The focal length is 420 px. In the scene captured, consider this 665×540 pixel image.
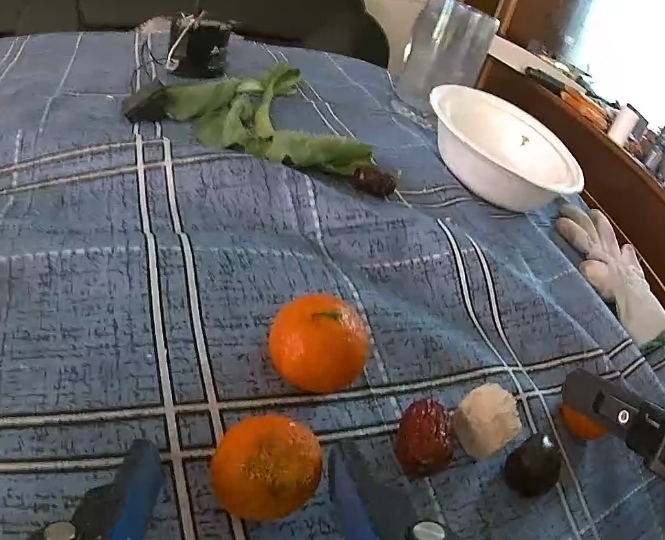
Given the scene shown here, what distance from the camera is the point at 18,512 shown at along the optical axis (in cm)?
8.0

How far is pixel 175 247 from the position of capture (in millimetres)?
171

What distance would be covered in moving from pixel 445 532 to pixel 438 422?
6.8 centimetres

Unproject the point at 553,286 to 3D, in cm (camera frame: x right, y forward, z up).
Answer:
(15.9, 27.3, -0.5)

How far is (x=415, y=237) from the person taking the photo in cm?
22.3

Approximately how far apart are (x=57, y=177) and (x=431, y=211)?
0.229 meters

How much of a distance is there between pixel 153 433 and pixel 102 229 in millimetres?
102

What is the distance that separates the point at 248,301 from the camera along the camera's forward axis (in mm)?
167

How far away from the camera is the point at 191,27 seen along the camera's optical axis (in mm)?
328

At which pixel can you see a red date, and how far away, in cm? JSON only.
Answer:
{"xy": [423, 435], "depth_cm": 13.5}

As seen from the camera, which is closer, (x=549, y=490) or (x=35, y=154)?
(x=549, y=490)

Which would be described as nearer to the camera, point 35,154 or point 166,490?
point 166,490

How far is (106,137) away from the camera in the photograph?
0.744 feet

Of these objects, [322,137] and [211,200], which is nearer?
[211,200]

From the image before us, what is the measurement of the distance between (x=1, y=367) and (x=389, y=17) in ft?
5.133

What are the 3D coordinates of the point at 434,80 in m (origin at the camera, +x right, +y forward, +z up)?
(0.117, 0.418, 0.206)

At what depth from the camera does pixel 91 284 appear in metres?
0.145

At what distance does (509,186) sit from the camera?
0.307m

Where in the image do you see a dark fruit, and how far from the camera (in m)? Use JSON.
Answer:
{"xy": [532, 464], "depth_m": 0.141}
